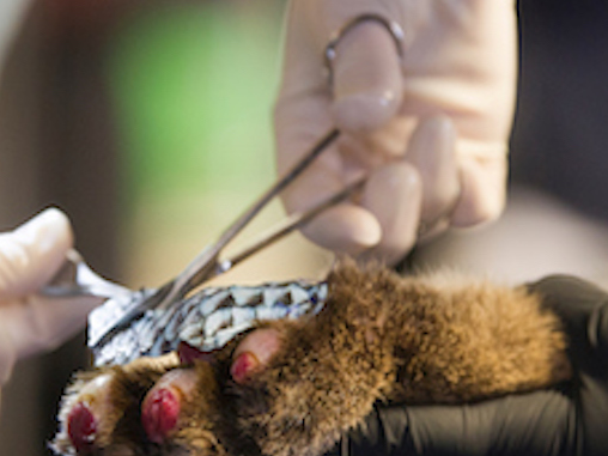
the bandage wrap on paw at [198, 320] depth estimate ... 39.0 centimetres
